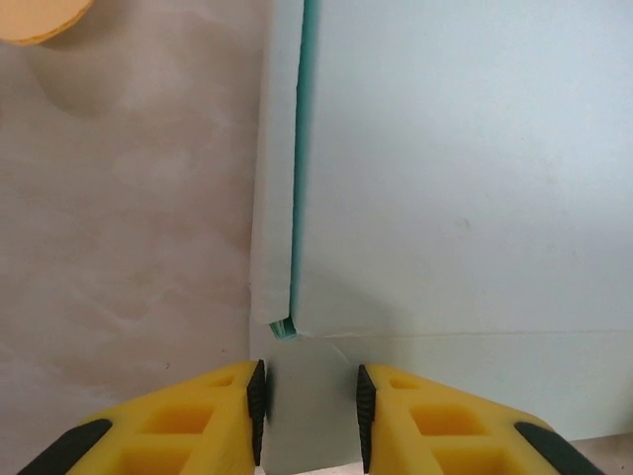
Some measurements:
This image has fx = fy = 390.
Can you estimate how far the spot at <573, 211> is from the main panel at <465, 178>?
The distance is about 0.035 m.

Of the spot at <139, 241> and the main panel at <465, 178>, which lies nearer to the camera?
Pretty sure it's the main panel at <465, 178>.

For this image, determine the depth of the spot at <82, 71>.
Its depth is about 0.116 m.

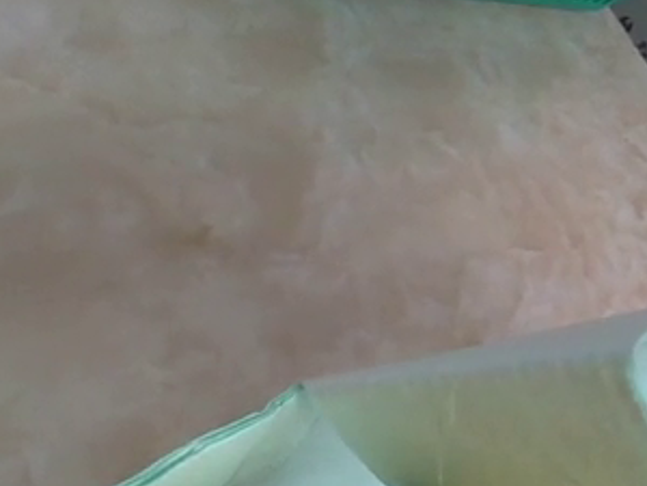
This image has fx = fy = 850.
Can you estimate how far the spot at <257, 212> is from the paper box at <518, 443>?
The distance is about 0.238 m.

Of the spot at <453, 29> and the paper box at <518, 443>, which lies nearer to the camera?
Pretty sure it's the paper box at <518, 443>.

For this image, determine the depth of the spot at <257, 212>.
Its depth is about 0.317 m.

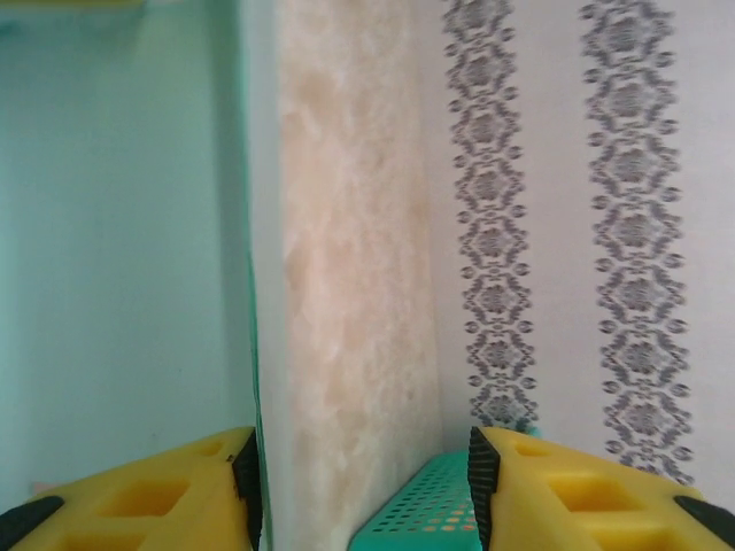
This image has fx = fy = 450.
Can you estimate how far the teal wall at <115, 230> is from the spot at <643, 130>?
The distance is about 0.433 m.

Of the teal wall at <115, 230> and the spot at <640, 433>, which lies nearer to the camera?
Pretty sure it's the teal wall at <115, 230>.

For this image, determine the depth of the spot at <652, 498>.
Its depth is about 0.062 m.

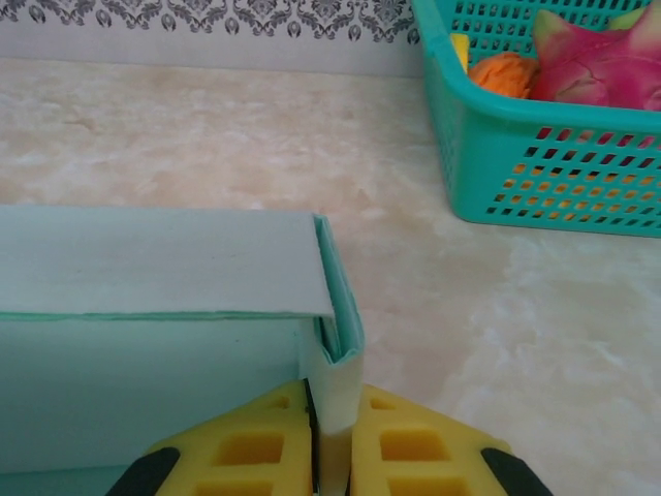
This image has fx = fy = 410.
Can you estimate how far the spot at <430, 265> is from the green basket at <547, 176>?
The distance is about 0.084 m.

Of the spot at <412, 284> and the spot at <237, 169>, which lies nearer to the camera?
Pretty sure it's the spot at <412, 284>.

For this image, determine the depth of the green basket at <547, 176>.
Its depth is about 0.231 m.

